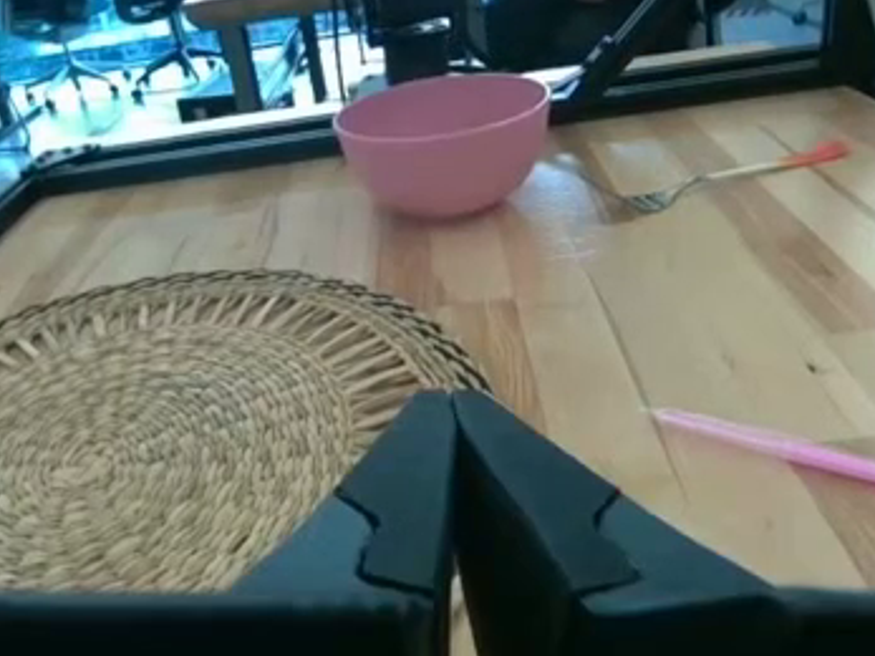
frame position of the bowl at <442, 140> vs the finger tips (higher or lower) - higher
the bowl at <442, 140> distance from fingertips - 42.0 centimetres
